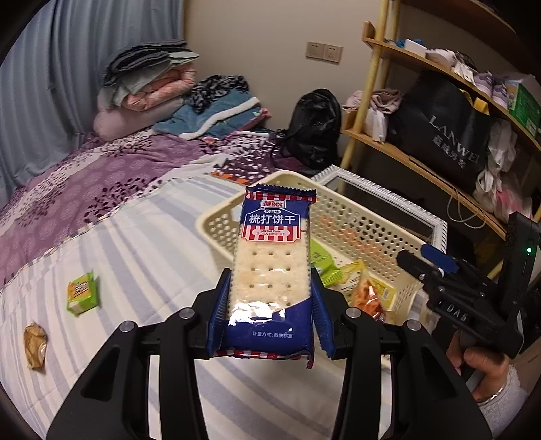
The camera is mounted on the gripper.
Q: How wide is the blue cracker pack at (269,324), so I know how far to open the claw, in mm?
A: 41 mm
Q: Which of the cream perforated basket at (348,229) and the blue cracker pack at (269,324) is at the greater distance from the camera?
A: the cream perforated basket
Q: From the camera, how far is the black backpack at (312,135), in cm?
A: 70 cm
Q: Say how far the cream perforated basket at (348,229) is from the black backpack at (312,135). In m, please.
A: 0.50 m
